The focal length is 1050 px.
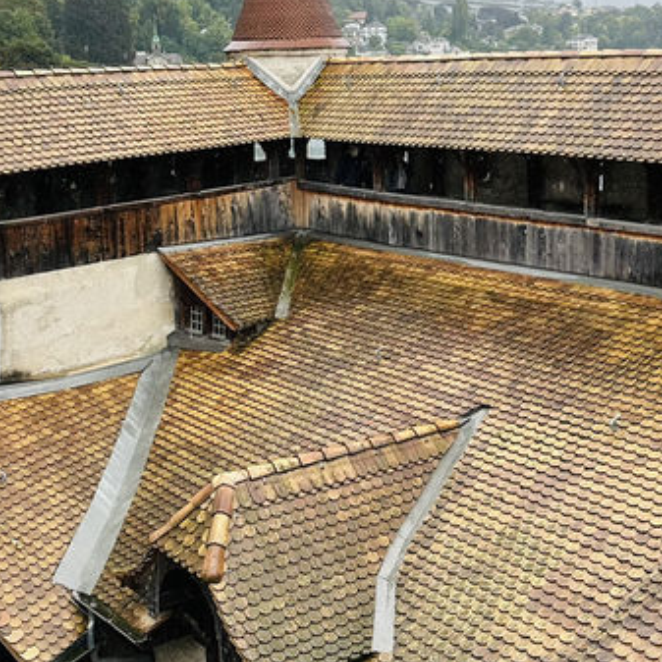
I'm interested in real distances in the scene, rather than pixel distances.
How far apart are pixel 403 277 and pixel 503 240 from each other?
1.66 m

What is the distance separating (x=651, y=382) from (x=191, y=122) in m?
7.89

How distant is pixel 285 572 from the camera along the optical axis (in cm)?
1021

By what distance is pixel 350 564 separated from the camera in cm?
1059

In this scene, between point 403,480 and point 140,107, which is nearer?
point 403,480

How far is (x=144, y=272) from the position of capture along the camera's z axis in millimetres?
15722

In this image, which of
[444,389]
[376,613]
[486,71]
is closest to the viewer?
[376,613]

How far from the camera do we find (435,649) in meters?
9.92

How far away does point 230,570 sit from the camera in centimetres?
993

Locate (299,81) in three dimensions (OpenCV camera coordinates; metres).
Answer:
(-0.54, -4.33, 17.91)

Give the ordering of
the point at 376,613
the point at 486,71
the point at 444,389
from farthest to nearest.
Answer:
1. the point at 486,71
2. the point at 444,389
3. the point at 376,613

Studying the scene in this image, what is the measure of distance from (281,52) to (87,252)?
18.1ft

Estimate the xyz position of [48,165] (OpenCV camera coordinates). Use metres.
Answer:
(-3.76, -2.19, 13.65)

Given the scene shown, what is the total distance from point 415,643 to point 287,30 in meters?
11.4

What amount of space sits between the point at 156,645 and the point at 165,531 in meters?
1.61

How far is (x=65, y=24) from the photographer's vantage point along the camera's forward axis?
60401 mm

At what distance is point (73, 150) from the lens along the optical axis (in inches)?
556

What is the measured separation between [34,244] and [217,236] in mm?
3318

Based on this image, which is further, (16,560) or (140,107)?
(140,107)

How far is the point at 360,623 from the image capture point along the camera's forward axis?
10.2m

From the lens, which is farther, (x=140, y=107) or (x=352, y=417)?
(x=140, y=107)

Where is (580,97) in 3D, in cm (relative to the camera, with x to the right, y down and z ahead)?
(328, -308, 1374)

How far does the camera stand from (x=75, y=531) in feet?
41.8
